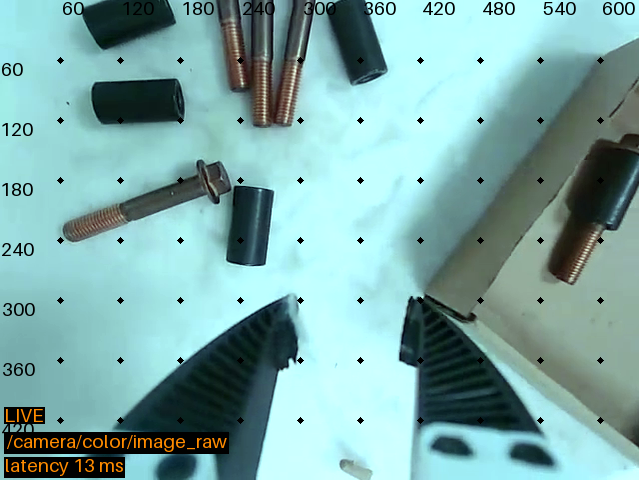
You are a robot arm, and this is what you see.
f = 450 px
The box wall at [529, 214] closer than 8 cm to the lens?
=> no
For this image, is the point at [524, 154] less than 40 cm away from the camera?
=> yes
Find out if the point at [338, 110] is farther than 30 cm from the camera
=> no
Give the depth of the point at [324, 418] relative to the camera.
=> The distance between the lens and the point at [324, 418] is 22.9 cm.
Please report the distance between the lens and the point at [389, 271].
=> Seen from the camera, the point at [389, 271] lies at a depth of 22.7 cm.
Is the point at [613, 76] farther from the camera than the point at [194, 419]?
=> yes
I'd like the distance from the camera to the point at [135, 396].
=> From the viewpoint of this photo, the point at [135, 396] is 21.9 cm away.
